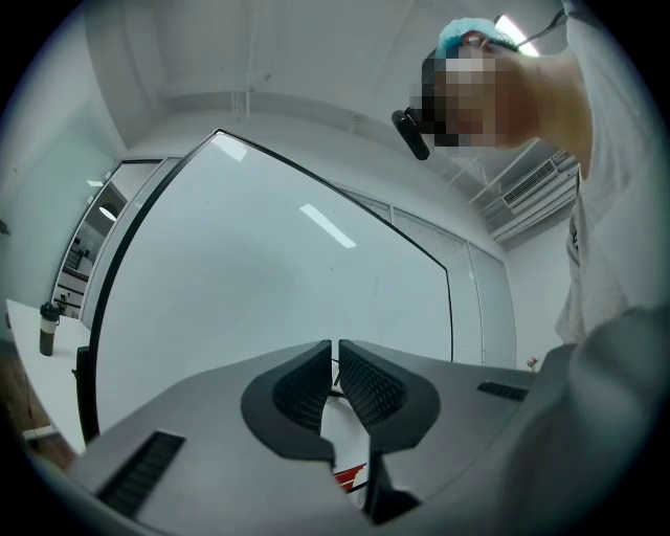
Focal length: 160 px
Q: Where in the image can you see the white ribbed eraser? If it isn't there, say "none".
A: none
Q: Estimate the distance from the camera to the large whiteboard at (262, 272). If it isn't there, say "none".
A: 28.6 cm
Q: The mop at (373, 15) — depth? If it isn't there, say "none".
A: none
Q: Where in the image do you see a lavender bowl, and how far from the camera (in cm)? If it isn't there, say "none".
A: none
